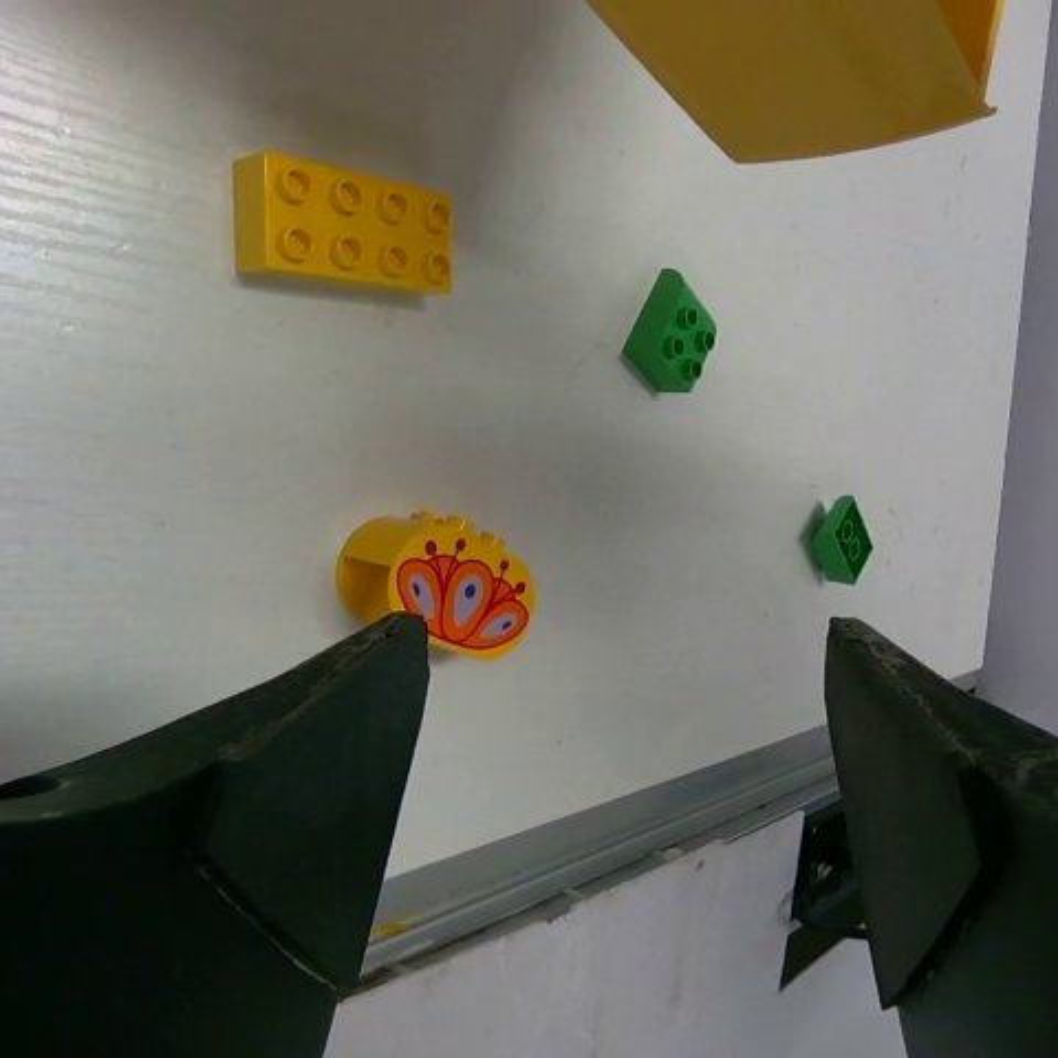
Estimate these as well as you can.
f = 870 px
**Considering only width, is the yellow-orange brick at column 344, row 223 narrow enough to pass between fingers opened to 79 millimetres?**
yes

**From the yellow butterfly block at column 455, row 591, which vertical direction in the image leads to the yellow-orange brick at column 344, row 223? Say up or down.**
up

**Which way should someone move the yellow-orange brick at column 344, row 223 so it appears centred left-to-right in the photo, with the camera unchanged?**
right

